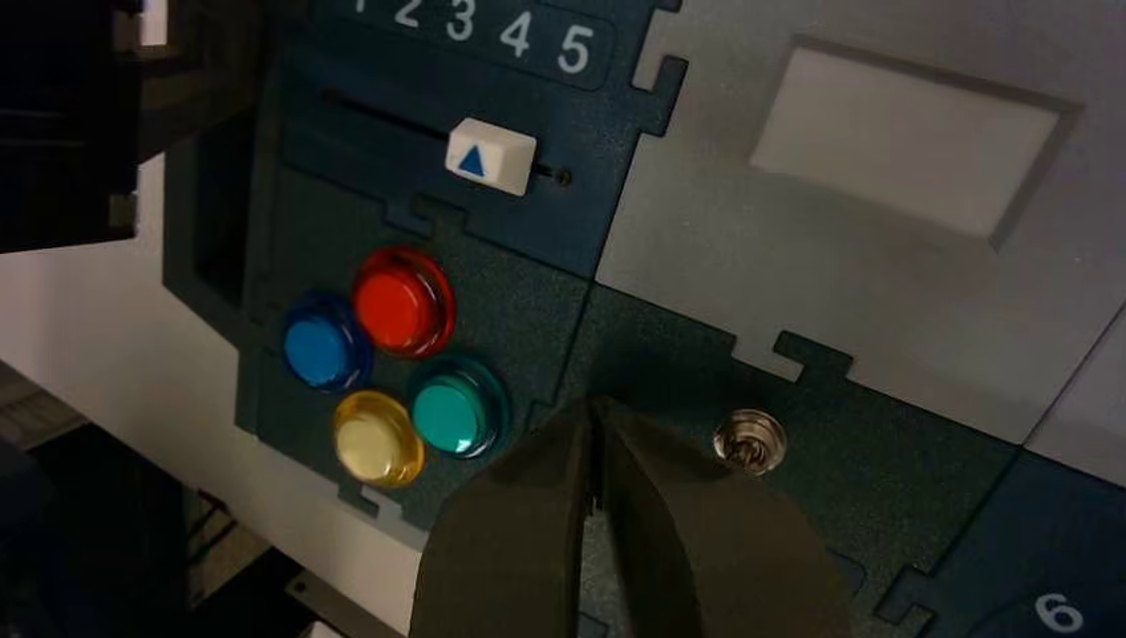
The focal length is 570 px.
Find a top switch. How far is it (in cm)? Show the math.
Position in the image: (750, 443)
Endpoints: (718, 425), (784, 454)
Apparent size = √((784 - 718)² + (454 - 425)²) = 72 px
Actual size ≈ 1.7 cm
Depth = focal length · actual size / apparent size = 570 · 1.7 / 72 = 13.5 cm
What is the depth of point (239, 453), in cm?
34.1
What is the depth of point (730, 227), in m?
0.13
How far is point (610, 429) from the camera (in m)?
0.12
